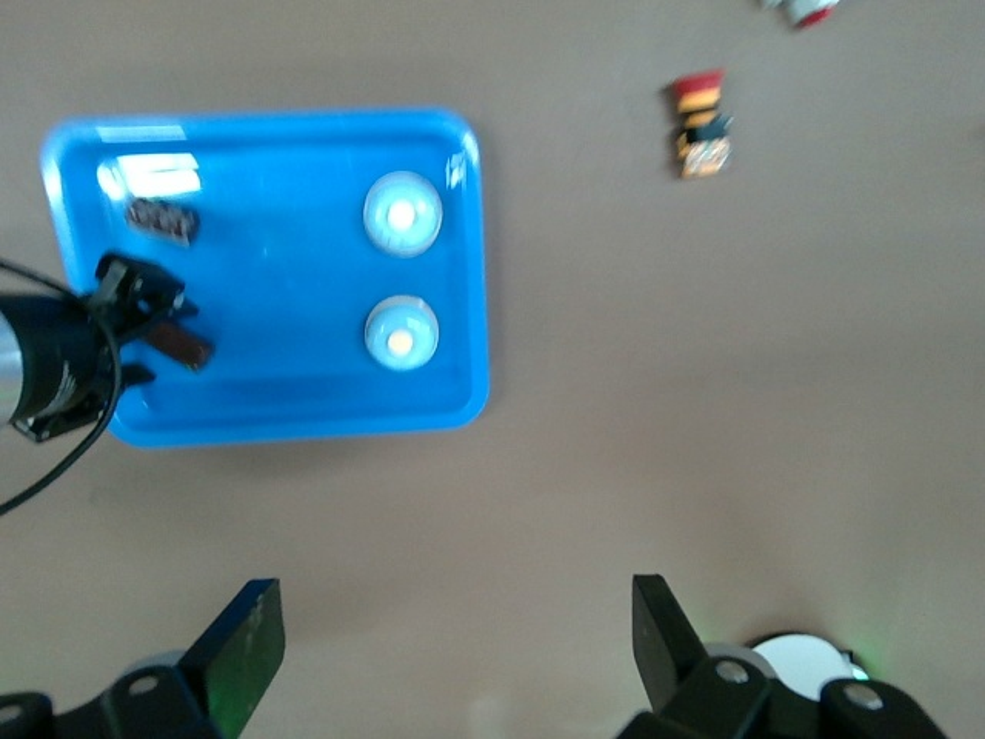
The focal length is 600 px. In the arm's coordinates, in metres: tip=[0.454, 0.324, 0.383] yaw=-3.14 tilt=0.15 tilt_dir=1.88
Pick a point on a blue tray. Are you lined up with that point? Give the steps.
Blue tray: at (285, 276)
Going straight down, the gripper lands at: (459, 329)
Gap right in the image: about -0.147 m
Gap up in the image: about 0.050 m
Image right, in the arm's axes = (cos(yaw), sin(yaw)) = (cos(-3.14), sin(-3.14)) = (-1.000, -0.002)
Image up, in the arm's axes = (-sin(yaw), cos(yaw)) = (0.002, -1.000)
Move = gap right * image right + gap up * image up = -0.147 * (-1.000, -0.002) + 0.050 * (0.002, -1.000) = (0.147, -0.050) m
Goal = tip + move = (0.454, 0.324) + (0.147, -0.050) = (0.601, 0.274) m
Length of the move = sqrt(0.147^2 + (-0.050)^2) = 0.155 m
Lined up (within 0.02 m)? 0.155 >= 0.02, so no
